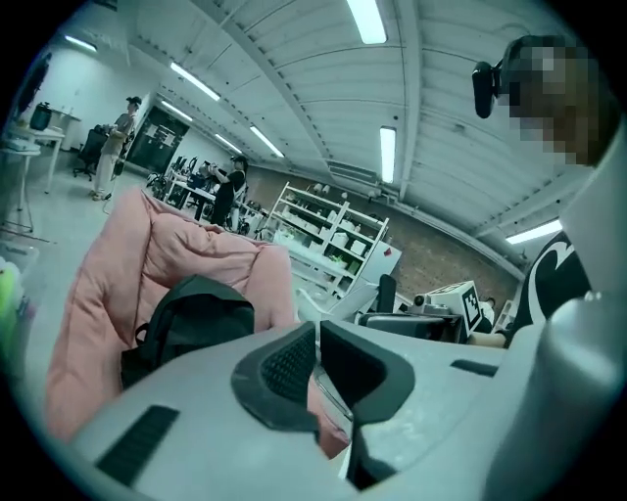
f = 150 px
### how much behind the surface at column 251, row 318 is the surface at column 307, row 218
roughly 11.8 ft

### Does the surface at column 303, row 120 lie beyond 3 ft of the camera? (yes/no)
yes

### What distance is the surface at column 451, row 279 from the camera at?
roughly 9.1 ft

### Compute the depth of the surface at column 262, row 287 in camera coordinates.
roughly 1.7 ft

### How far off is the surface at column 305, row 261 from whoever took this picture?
roughly 4.7 ft

